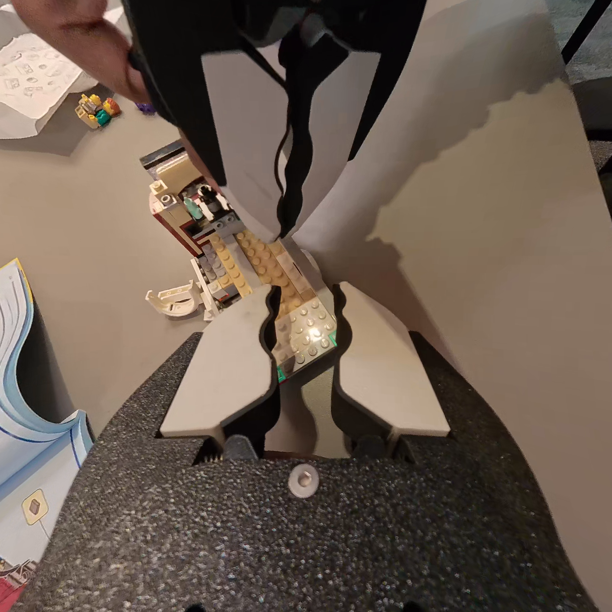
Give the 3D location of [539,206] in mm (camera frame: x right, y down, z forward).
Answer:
(169, -72, 186)

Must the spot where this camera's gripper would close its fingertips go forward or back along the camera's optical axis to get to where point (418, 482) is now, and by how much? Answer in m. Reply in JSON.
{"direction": "back", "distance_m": 0.095}

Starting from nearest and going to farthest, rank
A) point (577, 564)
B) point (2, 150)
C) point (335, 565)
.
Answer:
point (335, 565) < point (577, 564) < point (2, 150)

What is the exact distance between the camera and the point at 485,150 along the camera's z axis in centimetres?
20.6

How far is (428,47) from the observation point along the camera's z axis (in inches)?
9.93

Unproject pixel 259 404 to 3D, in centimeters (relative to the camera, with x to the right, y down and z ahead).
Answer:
(-1.2, 2.6, 6.8)

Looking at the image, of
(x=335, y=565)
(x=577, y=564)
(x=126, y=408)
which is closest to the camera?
(x=335, y=565)

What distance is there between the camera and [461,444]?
59mm

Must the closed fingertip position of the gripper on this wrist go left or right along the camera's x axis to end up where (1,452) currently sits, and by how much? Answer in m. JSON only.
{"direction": "left", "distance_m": 0.158}

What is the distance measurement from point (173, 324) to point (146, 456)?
14.4cm

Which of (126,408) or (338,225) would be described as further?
(338,225)

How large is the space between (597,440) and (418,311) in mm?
112

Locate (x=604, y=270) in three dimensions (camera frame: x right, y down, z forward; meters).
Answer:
(0.194, -0.023, 0.167)

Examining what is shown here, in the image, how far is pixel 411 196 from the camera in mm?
200

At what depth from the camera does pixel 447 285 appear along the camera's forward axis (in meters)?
0.17

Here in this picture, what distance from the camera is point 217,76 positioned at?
0.244ft

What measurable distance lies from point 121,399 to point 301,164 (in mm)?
184

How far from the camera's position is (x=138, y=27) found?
0.199 ft

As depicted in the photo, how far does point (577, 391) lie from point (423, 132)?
0.22m

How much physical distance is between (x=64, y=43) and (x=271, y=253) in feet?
0.37

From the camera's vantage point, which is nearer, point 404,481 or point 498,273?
point 404,481

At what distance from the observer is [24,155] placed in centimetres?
26.1

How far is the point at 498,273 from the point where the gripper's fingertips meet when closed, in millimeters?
134

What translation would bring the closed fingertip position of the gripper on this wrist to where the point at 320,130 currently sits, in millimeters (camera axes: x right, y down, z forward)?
(7, -62, -39)

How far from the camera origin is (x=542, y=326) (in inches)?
6.27

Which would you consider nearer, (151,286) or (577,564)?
(577,564)

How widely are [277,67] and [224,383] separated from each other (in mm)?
321
